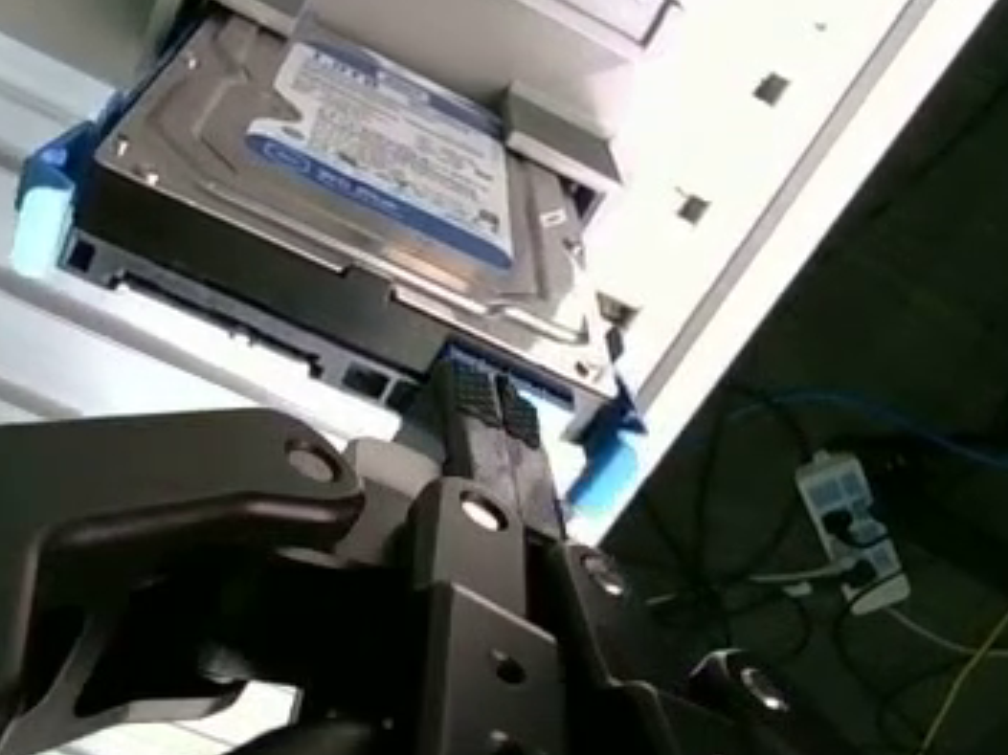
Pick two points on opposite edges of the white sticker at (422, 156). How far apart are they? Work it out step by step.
True size ≈ 5.6 cm
Edge pixels: (277, 88), (506, 196)
Size in pixels = √((506 − 277)² + (196 − 88)²) = 253 px
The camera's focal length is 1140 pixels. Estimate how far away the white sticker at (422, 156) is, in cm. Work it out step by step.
Depth = focal length × true size ÷ size in pixels = 1140 × 5.6 ÷ 253 = 25.2 cm
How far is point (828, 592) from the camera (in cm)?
142.7
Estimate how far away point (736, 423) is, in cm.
131.4
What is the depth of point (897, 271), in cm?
120.0
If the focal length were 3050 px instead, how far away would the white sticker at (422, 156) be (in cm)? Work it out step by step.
Depth = focal length × true size ÷ size in pixels = 3050 × 5.6 ÷ 253 = 67.5 cm
